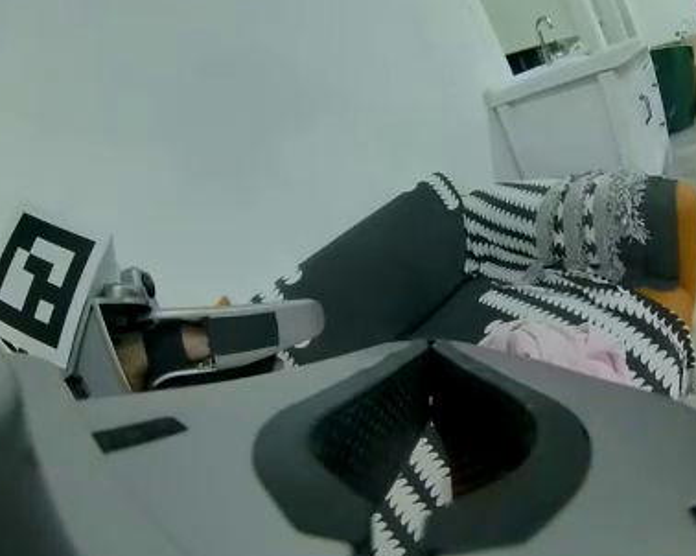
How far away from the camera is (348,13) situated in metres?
0.581

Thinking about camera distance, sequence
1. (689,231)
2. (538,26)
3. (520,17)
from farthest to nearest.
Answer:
(520,17)
(538,26)
(689,231)

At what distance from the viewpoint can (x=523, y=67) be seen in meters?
0.996

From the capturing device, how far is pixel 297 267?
27.23 inches

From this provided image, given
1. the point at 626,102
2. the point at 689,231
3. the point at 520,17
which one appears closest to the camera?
the point at 689,231

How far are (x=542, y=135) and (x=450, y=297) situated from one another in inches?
25.30

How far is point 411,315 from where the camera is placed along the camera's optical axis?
709 mm

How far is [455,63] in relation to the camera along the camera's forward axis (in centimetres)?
70.7

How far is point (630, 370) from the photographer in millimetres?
278

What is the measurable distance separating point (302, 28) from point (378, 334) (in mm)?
809

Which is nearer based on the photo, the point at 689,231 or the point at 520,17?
the point at 689,231

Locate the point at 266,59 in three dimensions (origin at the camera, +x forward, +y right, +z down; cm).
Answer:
(57.1, -24.0, -51.0)

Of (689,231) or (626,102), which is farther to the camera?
(626,102)

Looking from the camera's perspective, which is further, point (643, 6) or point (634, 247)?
point (643, 6)

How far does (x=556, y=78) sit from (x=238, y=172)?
0.926 meters

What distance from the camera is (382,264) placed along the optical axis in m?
0.694

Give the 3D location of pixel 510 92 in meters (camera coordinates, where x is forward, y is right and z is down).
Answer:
(0.674, 0.520, -0.611)

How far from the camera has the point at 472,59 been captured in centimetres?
72.2

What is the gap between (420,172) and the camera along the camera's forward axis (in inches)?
30.08

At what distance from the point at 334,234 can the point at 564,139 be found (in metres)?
0.793

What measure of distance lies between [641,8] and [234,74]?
14.589 ft

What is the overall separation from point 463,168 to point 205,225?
2.493ft

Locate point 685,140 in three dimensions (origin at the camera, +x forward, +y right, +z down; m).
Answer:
(0.749, 2.076, -0.737)
